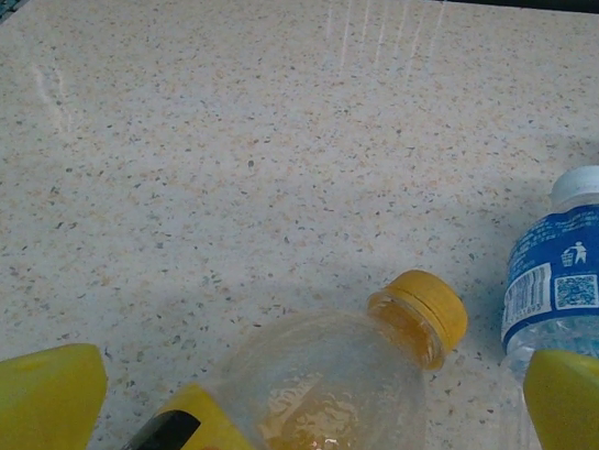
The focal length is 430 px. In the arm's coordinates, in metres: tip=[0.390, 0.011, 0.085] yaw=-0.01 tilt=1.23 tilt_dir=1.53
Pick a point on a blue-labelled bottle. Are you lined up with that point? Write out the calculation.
Blue-labelled bottle: at (588, 269)
Where the gripper would land, going straight down: (309, 397)
Offset right in the picture ≈ 0.087 m
Offset up in the picture ≈ 0.040 m
Picture right, in the arm's axes = (cos(yaw), sin(yaw)) = (cos(-0.01), sin(-0.01)) = (1.000, -0.010)
Picture up, in the arm's axes = (-sin(yaw), cos(yaw)) = (0.010, 1.000)
Move = offset right * picture right + offset up * picture up = 0.087 * (1.000, -0.010) + 0.040 * (0.010, 1.000) = (0.087, 0.039) m
Goal = tip + move = (0.390, 0.011) + (0.087, 0.039) = (0.477, 0.050) m
Length of the move = sqrt(0.087^2 + 0.039^2) = 0.095 m
Lined up (within 0.02 m)? 0.095 >= 0.02, so no
